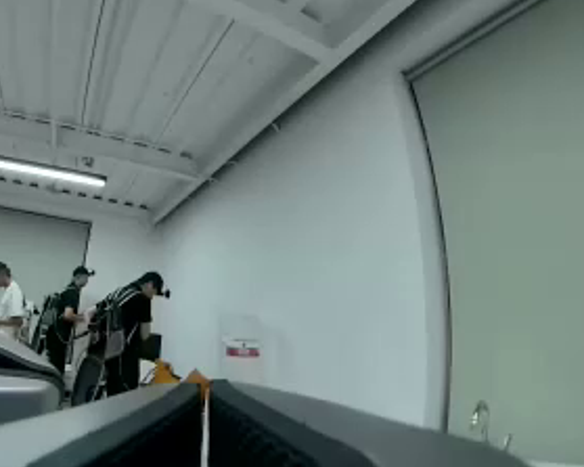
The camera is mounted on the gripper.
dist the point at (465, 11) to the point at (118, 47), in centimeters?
198.7
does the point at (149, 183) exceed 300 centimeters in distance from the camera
yes
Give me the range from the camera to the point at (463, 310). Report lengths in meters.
1.312
